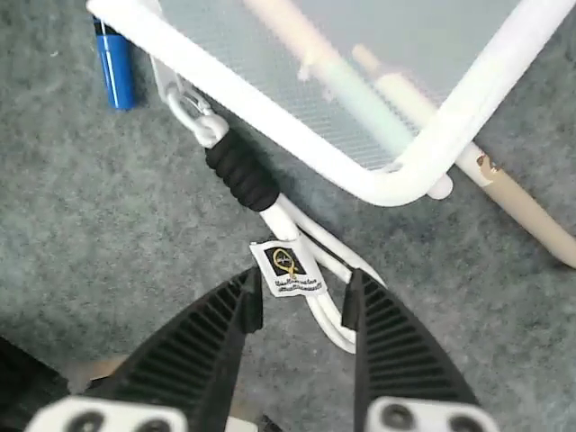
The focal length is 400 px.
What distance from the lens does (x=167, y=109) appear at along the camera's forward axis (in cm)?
16.1

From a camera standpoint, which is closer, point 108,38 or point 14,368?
point 108,38

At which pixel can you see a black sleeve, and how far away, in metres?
(242,172), 0.153 metres

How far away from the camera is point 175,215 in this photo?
17.5cm

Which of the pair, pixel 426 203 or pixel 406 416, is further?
pixel 426 203

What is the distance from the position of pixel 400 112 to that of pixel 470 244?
0.07 metres

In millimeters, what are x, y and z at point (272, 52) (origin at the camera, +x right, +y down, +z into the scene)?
(-9, -62, 154)

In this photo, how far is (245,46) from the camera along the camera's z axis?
153 mm

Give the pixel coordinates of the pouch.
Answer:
[270,100]

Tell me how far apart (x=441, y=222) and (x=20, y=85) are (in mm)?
181

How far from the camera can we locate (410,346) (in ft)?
0.32

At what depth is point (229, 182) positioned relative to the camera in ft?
0.52

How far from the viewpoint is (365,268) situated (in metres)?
0.18

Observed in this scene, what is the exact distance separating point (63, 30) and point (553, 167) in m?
0.20

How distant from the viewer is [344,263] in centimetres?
18.2

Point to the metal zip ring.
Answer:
(194, 117)

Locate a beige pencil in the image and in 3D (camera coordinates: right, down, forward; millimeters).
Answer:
[521,202], at (94, -6, 170)

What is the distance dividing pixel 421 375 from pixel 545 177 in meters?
0.13

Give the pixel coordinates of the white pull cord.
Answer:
(310,301)

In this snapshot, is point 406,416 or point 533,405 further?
point 533,405

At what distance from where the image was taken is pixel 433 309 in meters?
0.19

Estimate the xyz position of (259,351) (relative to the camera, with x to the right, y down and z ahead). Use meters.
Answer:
(-0.018, 0.066, 0.198)
